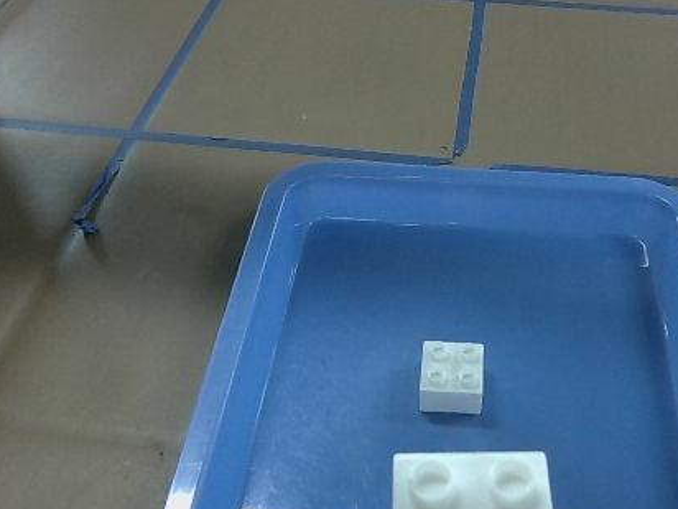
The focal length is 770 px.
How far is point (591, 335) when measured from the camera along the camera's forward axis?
421mm

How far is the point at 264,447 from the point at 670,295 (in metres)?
0.239

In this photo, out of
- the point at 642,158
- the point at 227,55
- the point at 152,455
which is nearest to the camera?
the point at 152,455

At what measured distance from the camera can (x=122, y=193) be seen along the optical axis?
0.535 meters

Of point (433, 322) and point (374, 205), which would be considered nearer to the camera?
point (433, 322)

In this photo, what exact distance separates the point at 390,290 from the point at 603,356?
0.421 ft

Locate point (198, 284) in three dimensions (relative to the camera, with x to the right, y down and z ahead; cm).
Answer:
(-8.4, 1.8, 47.2)

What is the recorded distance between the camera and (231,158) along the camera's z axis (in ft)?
1.827

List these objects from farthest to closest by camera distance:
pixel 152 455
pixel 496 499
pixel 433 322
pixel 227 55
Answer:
1. pixel 227 55
2. pixel 433 322
3. pixel 152 455
4. pixel 496 499

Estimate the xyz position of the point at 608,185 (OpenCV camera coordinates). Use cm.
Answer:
(16.7, -4.3, 46.4)

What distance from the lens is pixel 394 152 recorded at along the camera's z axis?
55.1 cm

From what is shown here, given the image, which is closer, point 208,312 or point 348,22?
point 208,312

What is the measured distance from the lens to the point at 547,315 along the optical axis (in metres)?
0.433

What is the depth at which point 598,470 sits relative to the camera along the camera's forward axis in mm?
362

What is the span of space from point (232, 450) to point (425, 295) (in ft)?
0.478

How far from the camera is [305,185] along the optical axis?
0.491 meters

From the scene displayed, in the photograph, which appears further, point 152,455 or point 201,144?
point 201,144

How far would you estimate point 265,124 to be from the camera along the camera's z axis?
0.584 metres

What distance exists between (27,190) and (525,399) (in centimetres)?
36.3

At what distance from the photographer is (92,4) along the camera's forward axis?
0.725m

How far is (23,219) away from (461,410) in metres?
0.316

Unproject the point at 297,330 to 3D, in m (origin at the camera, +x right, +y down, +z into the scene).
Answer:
(-0.024, 0.043, 0.440)

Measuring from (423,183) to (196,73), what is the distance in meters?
0.250
